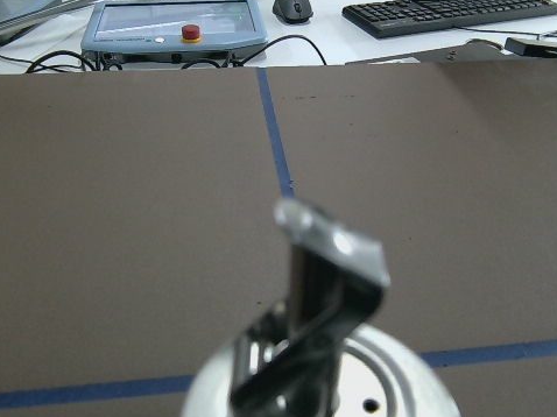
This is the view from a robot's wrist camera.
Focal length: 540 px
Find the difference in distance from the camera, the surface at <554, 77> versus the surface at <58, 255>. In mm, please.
251 millimetres

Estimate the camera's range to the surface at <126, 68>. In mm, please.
831 millimetres

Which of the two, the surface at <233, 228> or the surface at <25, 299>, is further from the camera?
the surface at <233, 228>

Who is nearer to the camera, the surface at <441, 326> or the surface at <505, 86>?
the surface at <441, 326>

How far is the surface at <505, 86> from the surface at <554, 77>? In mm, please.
72 millimetres

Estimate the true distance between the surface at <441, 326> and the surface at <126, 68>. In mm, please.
670 millimetres

